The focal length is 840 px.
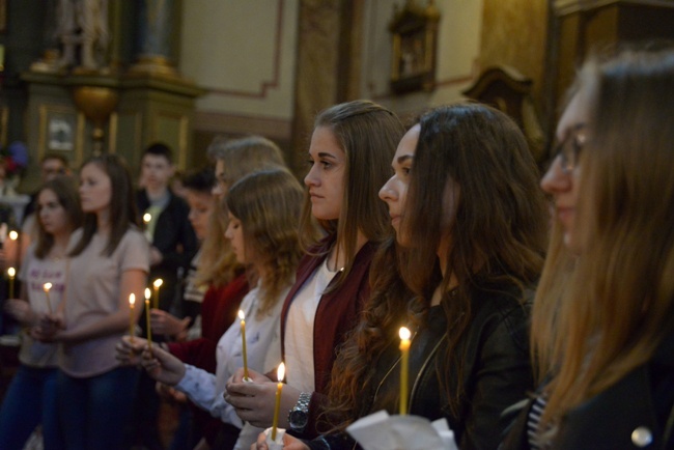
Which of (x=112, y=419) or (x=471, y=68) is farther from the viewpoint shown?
(x=471, y=68)

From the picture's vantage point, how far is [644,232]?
3.76 feet

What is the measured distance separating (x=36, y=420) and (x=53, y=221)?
104 centimetres

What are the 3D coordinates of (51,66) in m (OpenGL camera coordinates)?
(-3.21, 1.78, -9.43)

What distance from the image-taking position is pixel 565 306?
50.3 inches

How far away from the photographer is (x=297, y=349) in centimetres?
244

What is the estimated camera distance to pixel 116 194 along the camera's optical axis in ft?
13.1

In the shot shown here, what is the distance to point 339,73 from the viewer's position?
10539 millimetres

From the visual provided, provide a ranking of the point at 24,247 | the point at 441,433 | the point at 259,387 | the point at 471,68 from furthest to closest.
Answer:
the point at 471,68 → the point at 24,247 → the point at 259,387 → the point at 441,433

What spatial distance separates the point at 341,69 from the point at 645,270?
959 centimetres

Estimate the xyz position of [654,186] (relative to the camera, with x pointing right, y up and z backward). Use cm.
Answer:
(43, 5, -114)

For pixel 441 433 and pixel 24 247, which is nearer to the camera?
pixel 441 433

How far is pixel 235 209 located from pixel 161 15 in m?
6.98

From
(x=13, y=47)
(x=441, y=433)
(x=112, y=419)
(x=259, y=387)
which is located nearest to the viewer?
(x=441, y=433)

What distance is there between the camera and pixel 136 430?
4730 millimetres

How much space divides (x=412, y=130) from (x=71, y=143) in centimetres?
829

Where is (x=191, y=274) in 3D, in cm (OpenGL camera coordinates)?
(-76, -26, -438)

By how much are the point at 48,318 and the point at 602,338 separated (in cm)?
295

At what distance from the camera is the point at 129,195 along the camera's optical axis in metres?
4.01

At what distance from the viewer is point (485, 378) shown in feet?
5.29

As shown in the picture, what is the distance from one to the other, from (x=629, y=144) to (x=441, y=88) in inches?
308

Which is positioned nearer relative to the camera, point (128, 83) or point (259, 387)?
point (259, 387)

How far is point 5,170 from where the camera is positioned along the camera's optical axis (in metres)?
8.42
